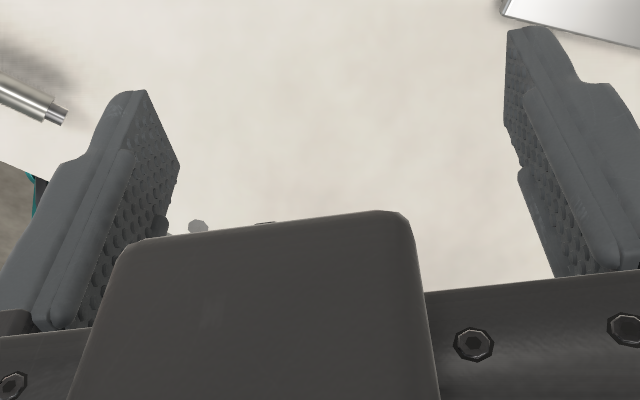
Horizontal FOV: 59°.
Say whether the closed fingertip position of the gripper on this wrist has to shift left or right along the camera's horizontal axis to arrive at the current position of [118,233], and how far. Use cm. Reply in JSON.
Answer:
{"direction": "left", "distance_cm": 4.8}

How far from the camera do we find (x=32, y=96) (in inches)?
11.66

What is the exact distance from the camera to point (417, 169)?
1.181ft

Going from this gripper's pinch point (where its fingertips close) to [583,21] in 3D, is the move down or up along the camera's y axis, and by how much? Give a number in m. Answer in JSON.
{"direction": "up", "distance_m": 0.063}

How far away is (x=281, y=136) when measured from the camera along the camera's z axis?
0.343m

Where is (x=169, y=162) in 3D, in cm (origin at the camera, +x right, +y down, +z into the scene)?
(-4.3, -1.1, 16.2)

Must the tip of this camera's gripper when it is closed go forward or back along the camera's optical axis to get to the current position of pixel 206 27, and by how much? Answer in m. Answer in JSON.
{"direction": "forward", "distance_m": 0.139}

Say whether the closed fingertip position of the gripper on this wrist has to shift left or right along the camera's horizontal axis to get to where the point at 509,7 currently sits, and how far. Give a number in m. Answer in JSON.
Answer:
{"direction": "right", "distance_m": 0.091}

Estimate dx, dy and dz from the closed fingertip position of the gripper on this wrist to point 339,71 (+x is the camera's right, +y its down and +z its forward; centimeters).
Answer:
(0.9, -4.5, 15.6)

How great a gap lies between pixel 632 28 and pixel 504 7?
6.7 cm

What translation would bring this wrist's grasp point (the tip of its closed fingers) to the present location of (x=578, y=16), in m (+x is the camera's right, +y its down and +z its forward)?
(0.127, -0.065, 0.125)

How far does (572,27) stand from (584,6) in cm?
1.1

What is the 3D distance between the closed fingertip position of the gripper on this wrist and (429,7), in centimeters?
15.8

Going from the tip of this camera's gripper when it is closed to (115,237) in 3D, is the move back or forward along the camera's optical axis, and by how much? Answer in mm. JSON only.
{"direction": "back", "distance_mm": 31}

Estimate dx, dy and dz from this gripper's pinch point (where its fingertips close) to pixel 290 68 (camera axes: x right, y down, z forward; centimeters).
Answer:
(-1.9, -4.6, 15.5)

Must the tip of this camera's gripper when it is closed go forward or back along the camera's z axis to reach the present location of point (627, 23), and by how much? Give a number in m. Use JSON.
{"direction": "forward", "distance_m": 0.127}

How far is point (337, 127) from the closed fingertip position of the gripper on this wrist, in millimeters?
183

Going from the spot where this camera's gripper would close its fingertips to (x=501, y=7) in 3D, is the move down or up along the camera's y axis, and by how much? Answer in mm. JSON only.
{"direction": "up", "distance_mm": 70}

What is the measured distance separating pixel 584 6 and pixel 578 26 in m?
0.010

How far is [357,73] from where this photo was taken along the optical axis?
1.026 ft
